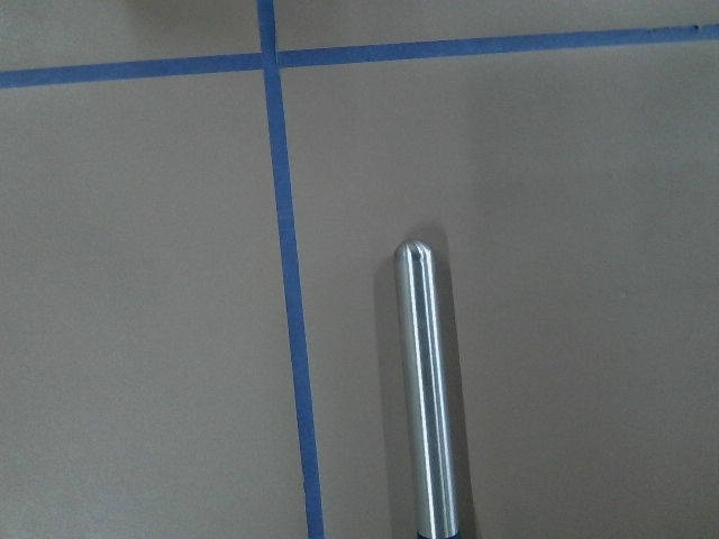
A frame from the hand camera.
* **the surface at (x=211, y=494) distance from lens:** 314 mm
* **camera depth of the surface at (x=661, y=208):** 326 mm
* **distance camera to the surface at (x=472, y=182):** 318 mm
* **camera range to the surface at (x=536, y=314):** 323 mm
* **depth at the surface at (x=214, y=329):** 311 mm
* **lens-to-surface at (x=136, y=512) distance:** 311 mm
